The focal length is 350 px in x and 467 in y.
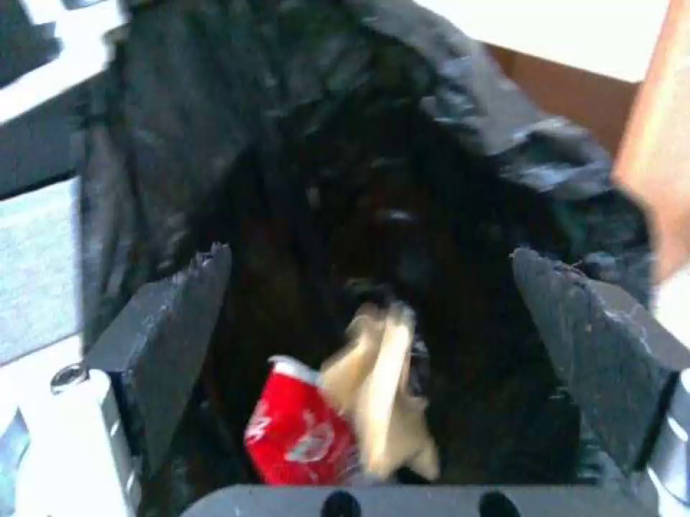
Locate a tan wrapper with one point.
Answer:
(385, 390)

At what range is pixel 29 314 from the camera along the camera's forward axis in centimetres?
53.6

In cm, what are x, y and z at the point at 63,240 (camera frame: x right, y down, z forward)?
(-42.4, -2.1, 52.0)

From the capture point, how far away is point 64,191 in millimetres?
505

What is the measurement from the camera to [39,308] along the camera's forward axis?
539 millimetres

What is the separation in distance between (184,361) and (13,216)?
1.898 feet

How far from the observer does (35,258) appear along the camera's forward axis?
0.51 metres

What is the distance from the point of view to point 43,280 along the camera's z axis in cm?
52.7

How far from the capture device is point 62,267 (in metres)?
0.53

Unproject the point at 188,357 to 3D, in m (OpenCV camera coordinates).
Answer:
(-0.044, 0.021, 0.097)

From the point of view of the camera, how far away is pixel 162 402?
3.29 inches

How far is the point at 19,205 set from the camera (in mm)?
486

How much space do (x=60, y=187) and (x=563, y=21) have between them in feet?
2.15

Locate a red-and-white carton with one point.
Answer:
(299, 435)
